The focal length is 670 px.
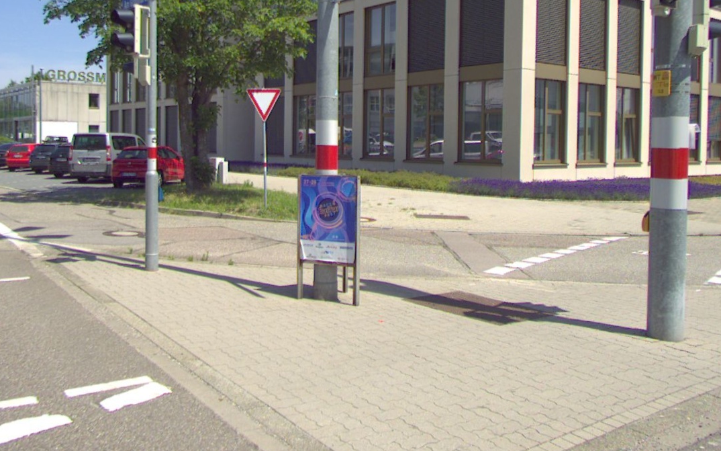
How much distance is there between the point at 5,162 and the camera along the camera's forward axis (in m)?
32.1

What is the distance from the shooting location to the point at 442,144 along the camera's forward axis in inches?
1071

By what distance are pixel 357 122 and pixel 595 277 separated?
2199cm

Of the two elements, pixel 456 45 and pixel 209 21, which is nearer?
pixel 209 21

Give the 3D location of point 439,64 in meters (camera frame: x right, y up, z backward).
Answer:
(3.07, 6.10, -26.53)

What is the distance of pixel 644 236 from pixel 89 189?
1622 cm

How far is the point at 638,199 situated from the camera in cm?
2105

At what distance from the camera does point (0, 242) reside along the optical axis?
9950 millimetres

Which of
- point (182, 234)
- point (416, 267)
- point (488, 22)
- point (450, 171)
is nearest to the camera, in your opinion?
point (416, 267)

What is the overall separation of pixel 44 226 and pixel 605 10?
22944 millimetres

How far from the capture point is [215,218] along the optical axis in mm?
14722

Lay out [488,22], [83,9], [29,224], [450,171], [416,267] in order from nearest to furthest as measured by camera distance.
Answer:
[416,267] < [29,224] < [83,9] < [488,22] < [450,171]

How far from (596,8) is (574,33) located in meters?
2.15

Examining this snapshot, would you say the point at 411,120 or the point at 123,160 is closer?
the point at 123,160

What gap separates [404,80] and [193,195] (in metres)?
13.3

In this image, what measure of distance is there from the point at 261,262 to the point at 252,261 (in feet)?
0.67

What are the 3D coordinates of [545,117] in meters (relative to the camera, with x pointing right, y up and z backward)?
(6.67, 3.82, -25.22)

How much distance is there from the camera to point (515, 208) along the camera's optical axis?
17.9m

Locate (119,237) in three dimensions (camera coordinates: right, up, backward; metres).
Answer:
(-3.99, -0.21, -10.69)

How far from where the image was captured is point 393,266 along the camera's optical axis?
30.0 ft

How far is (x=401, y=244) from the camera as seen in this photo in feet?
37.3

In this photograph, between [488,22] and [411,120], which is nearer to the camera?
[488,22]

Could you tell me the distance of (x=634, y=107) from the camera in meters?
29.5
